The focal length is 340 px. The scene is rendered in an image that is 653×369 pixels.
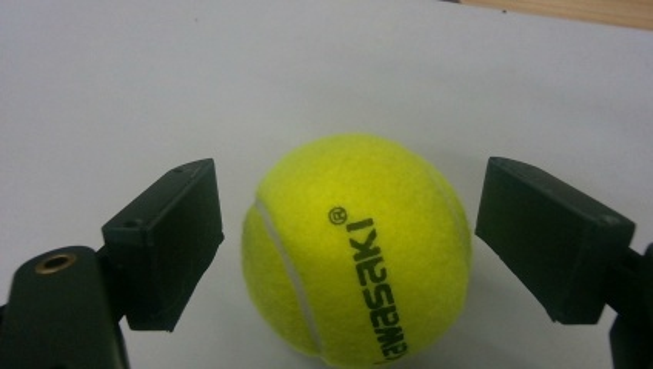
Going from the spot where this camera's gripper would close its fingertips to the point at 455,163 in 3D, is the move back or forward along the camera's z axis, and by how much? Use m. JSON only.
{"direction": "forward", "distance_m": 0.035}

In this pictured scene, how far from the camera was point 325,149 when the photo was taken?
8.7cm

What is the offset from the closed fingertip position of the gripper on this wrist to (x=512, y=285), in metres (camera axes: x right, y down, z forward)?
(0.060, 0.031, 0.010)

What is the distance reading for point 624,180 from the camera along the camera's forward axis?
0.133 m

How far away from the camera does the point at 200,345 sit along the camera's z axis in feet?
0.427

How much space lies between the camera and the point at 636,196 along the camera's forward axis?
12.9 cm

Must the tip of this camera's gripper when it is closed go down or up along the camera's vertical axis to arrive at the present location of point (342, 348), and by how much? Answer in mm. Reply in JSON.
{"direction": "down", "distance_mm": 32}

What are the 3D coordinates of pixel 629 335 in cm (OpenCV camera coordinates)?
(5.6, 2.8, 6.2)

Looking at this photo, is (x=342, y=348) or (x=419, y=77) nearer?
(x=342, y=348)

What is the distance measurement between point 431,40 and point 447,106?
45 mm

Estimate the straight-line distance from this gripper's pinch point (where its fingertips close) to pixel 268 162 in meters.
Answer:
0.064

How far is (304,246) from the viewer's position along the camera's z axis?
0.246 feet

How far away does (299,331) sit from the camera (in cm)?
8.0

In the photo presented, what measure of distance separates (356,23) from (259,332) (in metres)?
0.170

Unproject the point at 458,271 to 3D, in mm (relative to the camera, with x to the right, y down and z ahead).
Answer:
(32, 21, 80)

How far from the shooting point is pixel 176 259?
7.4 centimetres

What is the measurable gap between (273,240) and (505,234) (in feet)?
0.200

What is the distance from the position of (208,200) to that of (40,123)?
0.180m

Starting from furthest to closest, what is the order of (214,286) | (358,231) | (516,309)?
(214,286), (516,309), (358,231)

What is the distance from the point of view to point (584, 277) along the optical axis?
68 mm

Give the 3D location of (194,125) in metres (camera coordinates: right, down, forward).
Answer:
(-0.070, -0.032, 0.179)

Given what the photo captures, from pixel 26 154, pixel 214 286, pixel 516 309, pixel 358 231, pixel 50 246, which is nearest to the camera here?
pixel 358 231

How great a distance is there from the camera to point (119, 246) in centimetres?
6.5

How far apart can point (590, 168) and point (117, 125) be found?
23.4 cm

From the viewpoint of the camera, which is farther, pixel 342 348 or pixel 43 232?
pixel 43 232

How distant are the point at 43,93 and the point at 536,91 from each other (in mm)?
283

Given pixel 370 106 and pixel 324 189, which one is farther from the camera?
pixel 370 106
